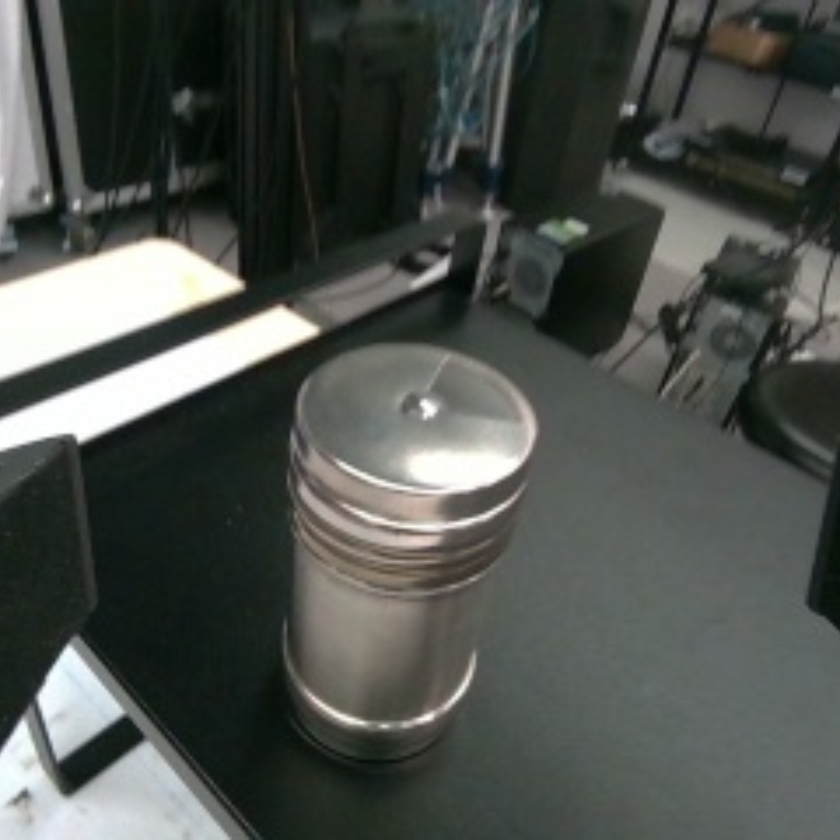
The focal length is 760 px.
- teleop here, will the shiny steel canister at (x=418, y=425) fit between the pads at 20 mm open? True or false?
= False
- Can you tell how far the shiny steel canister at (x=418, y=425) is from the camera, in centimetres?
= 12.4
